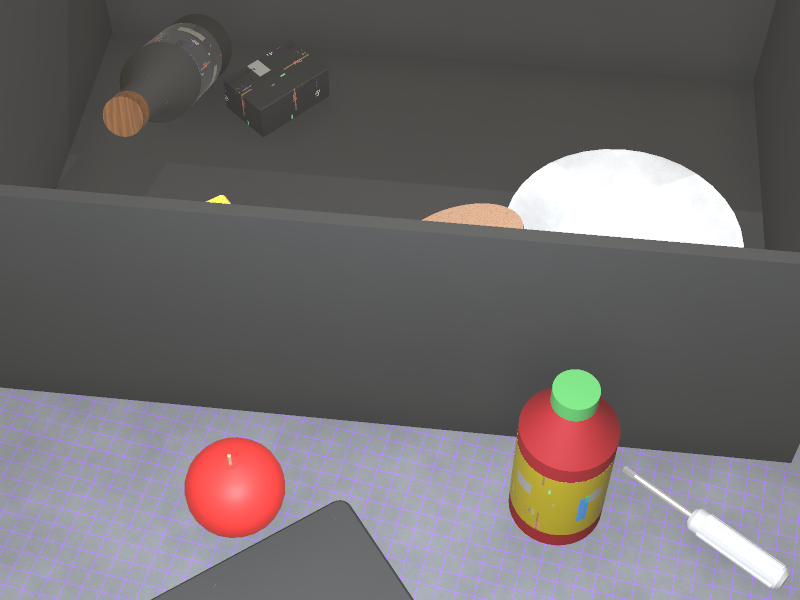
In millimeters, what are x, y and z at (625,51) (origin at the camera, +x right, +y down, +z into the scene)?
(199, -219, 1186)

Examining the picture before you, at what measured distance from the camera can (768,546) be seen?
0.922 metres

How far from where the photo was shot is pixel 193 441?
0.973m

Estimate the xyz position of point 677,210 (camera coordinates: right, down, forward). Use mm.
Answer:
(226, -73, 1093)

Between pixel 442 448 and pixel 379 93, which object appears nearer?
pixel 442 448

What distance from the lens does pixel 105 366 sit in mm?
962

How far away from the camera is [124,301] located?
2.941 ft

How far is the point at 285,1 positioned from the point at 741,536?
604mm

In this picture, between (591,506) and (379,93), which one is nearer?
(591,506)

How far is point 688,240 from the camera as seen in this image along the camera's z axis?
3.535 feet

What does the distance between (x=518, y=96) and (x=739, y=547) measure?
1.519ft

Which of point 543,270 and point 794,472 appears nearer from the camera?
point 543,270

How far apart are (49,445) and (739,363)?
1.600ft

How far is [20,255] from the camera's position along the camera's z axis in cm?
86.9

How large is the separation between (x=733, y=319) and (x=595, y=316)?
0.085 metres

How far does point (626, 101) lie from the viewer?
1181 millimetres

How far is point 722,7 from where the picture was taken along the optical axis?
3.726 ft

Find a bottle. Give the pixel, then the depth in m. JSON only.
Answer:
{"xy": [563, 460], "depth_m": 0.841}
